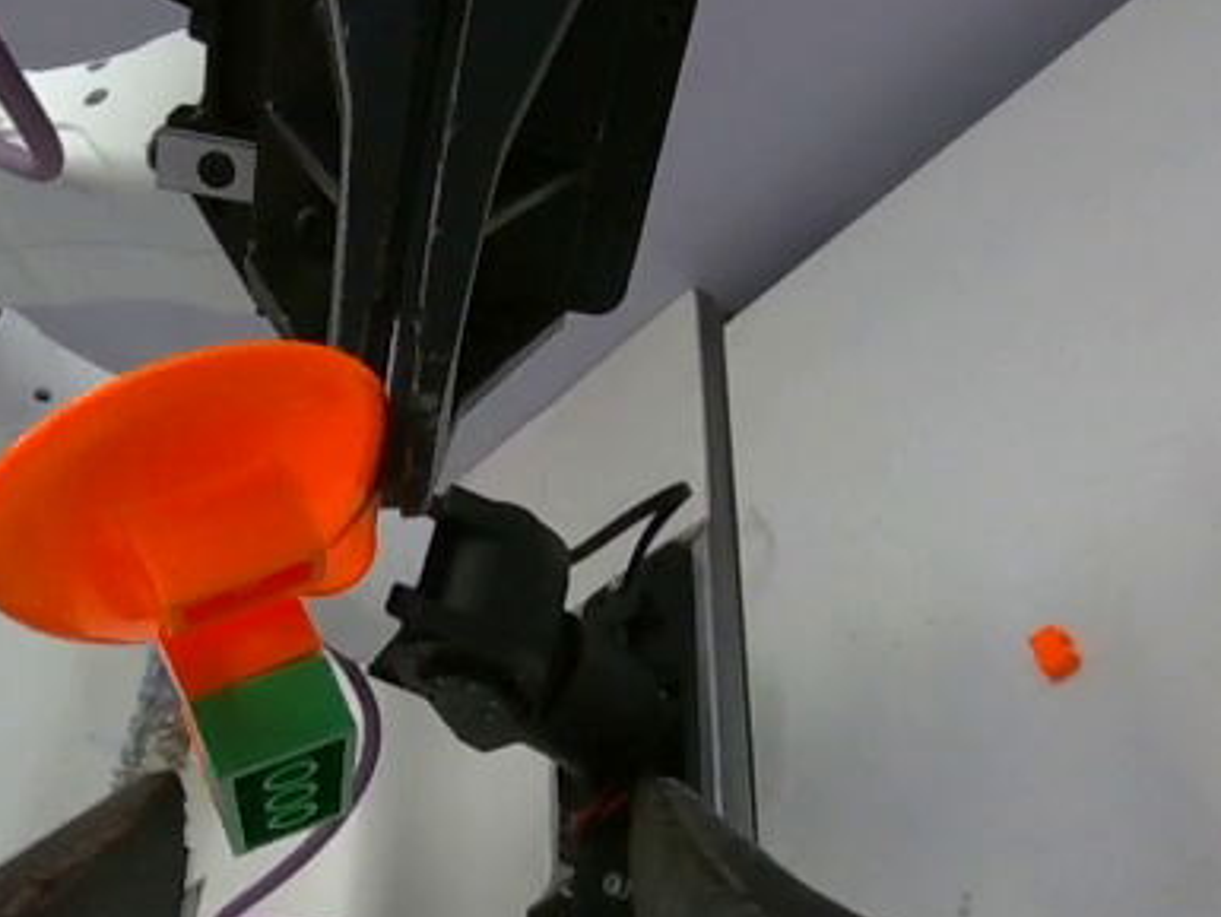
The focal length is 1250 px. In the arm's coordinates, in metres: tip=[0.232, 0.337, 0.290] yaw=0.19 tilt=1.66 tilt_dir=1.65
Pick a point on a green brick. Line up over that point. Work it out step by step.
Green brick: at (280, 728)
Going straight down, the gripper lands at: (405, 799)
Error right in the picture ≈ 0.006 m, after correcting for the viewing angle (in raw pixels, the point is left of the landing spot)
Error up in the picture ≈ -0.005 m, after correcting for the viewing angle (in raw pixels, the point is above the landing spot)
Picture right, in the arm's axes = (cos(yaw), sin(yaw)) = (cos(0.19), sin(0.19)) = (0.982, 0.189)
Picture up, in the arm's axes = (-sin(yaw), cos(yaw)) = (-0.189, 0.982)
Move = error right · picture right + error up · picture up = 0.006 · (0.982, 0.189) + (-0.005) · (-0.189, 0.982) = (0.007, -0.004) m
New position = tip + move = (0.232, 0.337) + (0.007, -0.004) = (0.239, 0.333) m
Distance to move = √(0.007² + (-0.004)²) = 0.008 m
Already lined up (within 0.02 m)? 0.008 < 0.02, so yes
